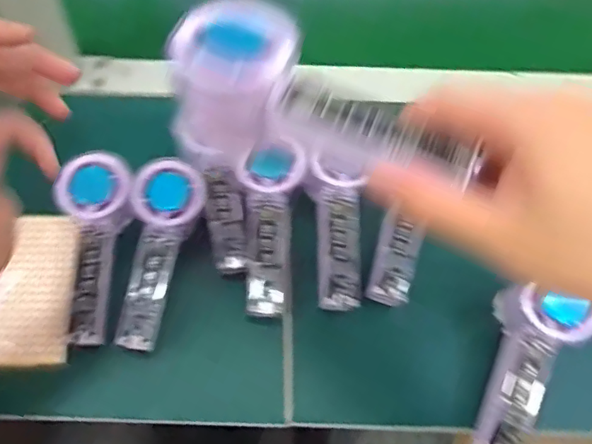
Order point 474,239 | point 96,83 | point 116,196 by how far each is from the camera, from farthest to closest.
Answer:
point 96,83
point 116,196
point 474,239

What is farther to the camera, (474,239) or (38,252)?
(38,252)

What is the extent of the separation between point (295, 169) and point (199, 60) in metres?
0.199

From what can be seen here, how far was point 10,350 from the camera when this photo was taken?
40.8cm

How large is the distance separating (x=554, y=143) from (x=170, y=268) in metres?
0.293

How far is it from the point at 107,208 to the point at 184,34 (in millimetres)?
201

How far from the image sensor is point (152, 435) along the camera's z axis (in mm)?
584

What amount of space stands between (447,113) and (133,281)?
26.9cm

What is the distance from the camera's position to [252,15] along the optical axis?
0.260m

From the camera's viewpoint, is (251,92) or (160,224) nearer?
(251,92)

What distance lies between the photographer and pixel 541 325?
1.373 feet

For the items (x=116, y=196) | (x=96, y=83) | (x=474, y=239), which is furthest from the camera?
(x=96, y=83)

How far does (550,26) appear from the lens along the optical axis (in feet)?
7.260

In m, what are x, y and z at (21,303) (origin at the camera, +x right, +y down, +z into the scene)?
(-0.226, 0.067, 0.416)

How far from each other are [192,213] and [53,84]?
16.2cm

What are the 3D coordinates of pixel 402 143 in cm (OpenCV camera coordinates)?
(4.7, -3.6, 25.0)

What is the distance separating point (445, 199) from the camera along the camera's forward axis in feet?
0.788

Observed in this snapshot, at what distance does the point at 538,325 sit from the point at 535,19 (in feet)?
7.132

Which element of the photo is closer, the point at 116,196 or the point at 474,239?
the point at 474,239

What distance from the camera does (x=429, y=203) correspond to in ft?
0.794

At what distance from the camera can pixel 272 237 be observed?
433 mm

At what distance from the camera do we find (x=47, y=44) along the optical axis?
45.0cm

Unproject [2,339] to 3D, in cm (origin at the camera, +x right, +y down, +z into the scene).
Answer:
(-23.6, 9.5, 40.6)
